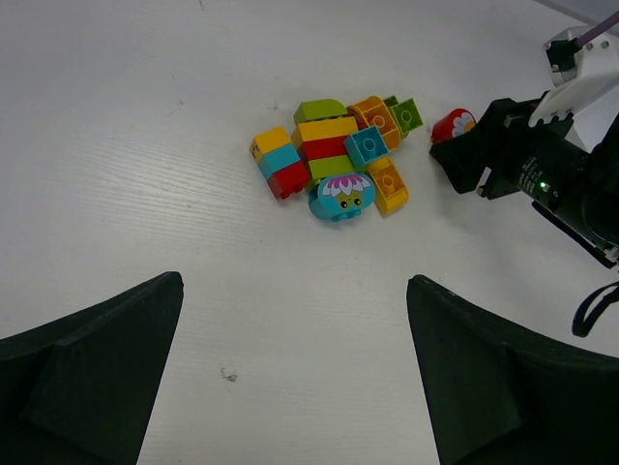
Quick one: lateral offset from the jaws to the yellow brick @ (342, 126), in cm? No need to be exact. 4cm to the right.
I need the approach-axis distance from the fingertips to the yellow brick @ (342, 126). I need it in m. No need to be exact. 0.24m.
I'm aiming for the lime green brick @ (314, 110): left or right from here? Right.
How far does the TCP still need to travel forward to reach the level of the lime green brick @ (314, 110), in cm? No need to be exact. 25cm.
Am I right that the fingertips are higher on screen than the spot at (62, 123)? No.
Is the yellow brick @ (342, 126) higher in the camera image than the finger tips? Yes.
